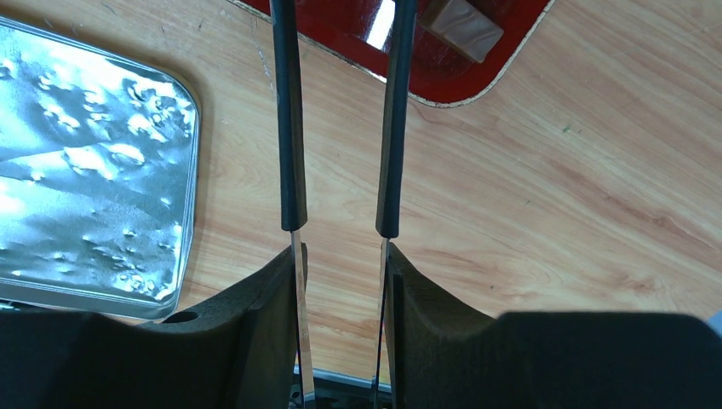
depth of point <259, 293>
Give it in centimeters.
The z-distance from the camera to point <259, 293> is 9cm.
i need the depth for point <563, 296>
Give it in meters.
Along the camera's viewing axis, point <563, 296> is 0.31m out.
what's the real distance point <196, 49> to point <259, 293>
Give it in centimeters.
The vector from point <196, 49> to point <259, 293> has a length of 15cm.
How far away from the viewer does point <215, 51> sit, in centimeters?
The range from the camera to point <215, 51> is 18cm.
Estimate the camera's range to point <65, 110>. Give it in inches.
Point <65, 110> appears at a camera distance of 8in.
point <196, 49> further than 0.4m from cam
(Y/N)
N.
